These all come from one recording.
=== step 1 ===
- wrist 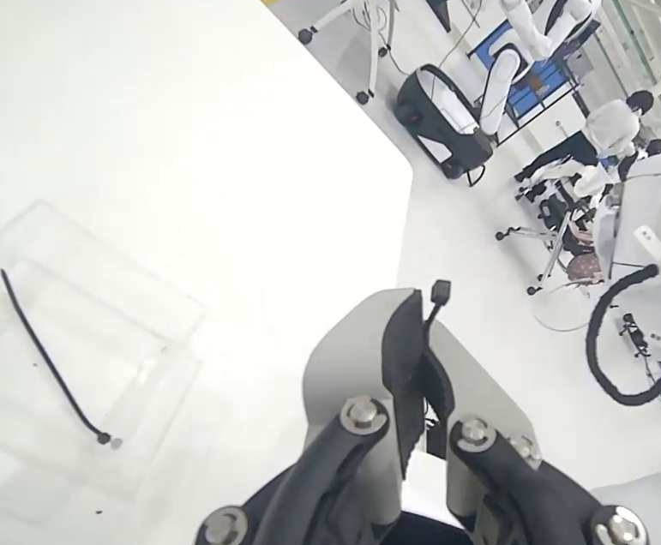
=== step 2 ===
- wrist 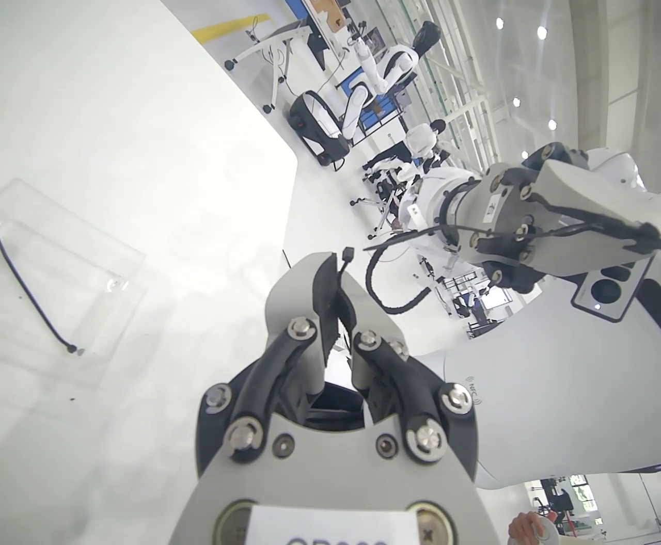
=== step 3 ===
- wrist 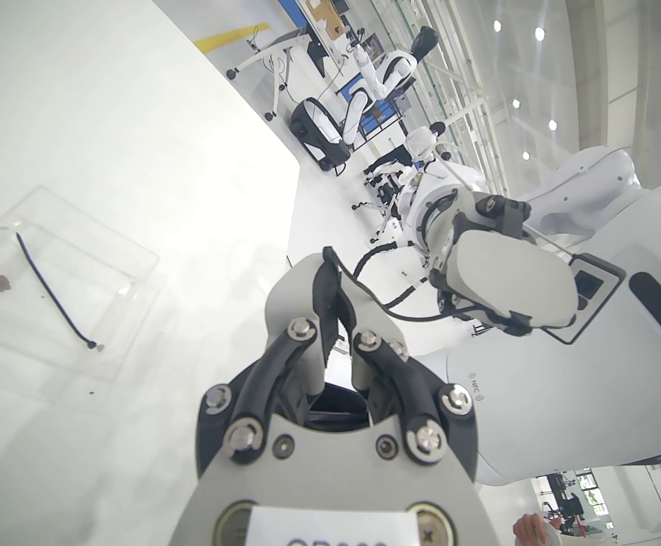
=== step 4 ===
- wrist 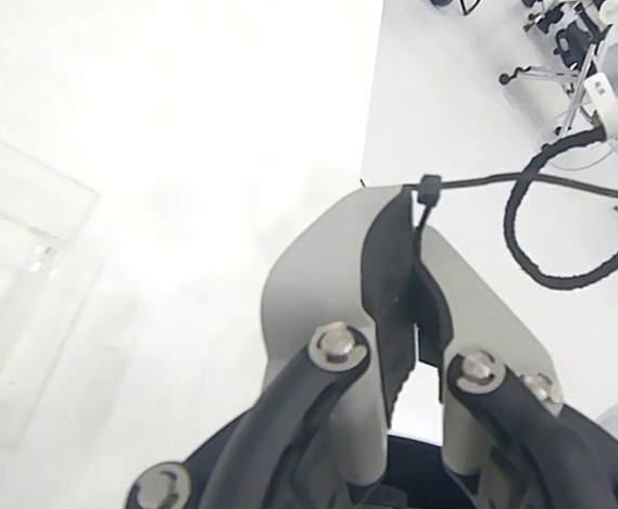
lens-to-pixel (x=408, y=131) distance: 2.06 m
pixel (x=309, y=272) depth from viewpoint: 0.11 m
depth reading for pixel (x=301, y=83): 0.44 m
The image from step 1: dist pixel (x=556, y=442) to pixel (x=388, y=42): 3.02 m
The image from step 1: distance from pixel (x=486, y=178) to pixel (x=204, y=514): 3.78 m
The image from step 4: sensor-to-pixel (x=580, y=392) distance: 2.09 m
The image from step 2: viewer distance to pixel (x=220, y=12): 2.23 m
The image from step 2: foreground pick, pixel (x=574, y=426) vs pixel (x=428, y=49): pixel (x=574, y=426)
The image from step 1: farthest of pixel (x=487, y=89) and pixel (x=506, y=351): pixel (x=487, y=89)
